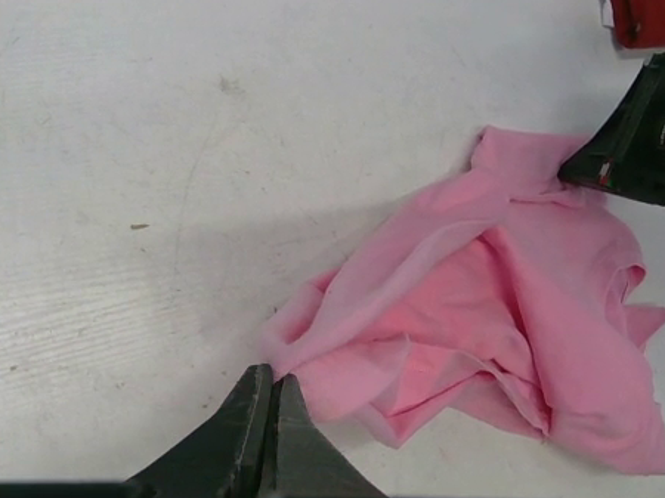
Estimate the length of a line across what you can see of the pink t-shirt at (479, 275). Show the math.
True size: about 24.3 cm
Edges: (464, 413), (496, 128)
Size in the image = sqrt((496 - 464)^2 + (413 - 128)^2) = 287 px
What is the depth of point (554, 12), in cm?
56.0
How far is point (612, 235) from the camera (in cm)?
51.8
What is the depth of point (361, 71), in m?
0.478
